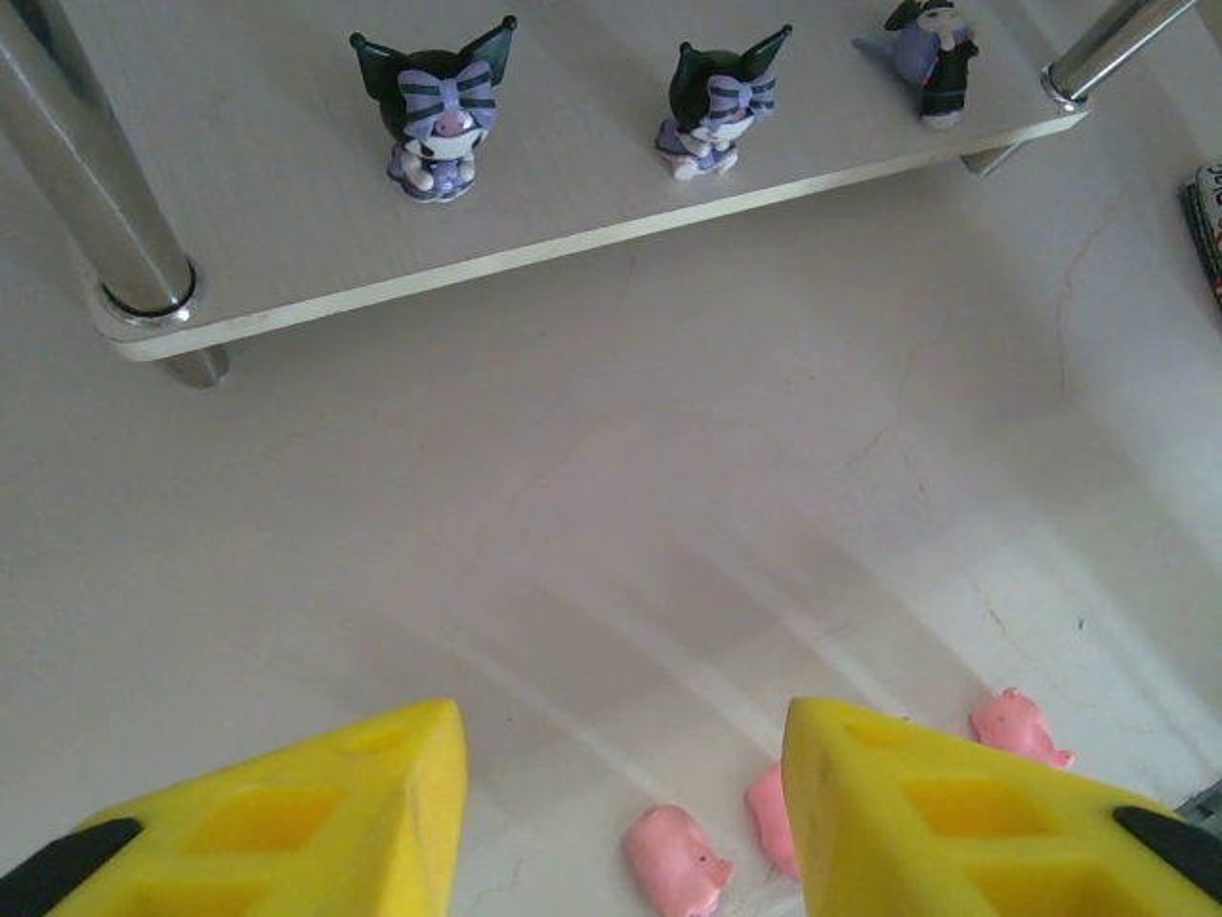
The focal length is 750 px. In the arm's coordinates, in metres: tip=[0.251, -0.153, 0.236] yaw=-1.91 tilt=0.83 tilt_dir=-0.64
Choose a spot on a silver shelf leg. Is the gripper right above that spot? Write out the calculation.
Silver shelf leg: pixel (58, 119)
Going straight down, the gripper lands at: (457, 725)
Error right in the image ≈ -0.109 m
Error up in the image ≈ 0.129 m
Image right, in the arm's axes = (cos(yaw), sin(yaw)) = (cos(-1.91), sin(-1.91)) = (-0.333, -0.943)
Image up, in the arm's axes = (-sin(yaw), cos(yaw)) = (0.943, -0.333)
Move = error right * image right + error up * image up = -0.109 * (-0.333, -0.943) + 0.129 * (0.943, -0.333) = (0.158, 0.060) m
New position = tip + move = (0.251, -0.153) + (0.158, 0.060) = (0.409, -0.093) m
Length of the move = sqrt(0.158^2 + 0.060^2) = 0.169 m
Lined up (within 0.02 m)? 0.169 >= 0.02, so no
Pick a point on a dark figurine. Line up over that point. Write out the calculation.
Dark figurine: pixel (434, 100)
Going straight down, the gripper lands at: (457, 725)
Error right in the image ≈ -0.029 m
Error up in the image ≈ 0.186 m
Image right, in the arm's axes = (cos(yaw), sin(yaw)) = (cos(-1.91), sin(-1.91)) = (-0.333, -0.943)
Image up, in the arm's axes = (-sin(yaw), cos(yaw)) = (0.943, -0.333)
Move = error right * image right + error up * image up = -0.029 * (-0.333, -0.943) + 0.186 * (0.943, -0.333) = (0.185, -0.035) m
New position = tip + move = (0.251, -0.153) + (0.185, -0.035) = (0.436, -0.188) m
Length of the move = sqrt(0.185^2 + (-0.035)^2) = 0.188 m
Lined up before the move (within 0.02 m)? 0.188 >= 0.02, so no
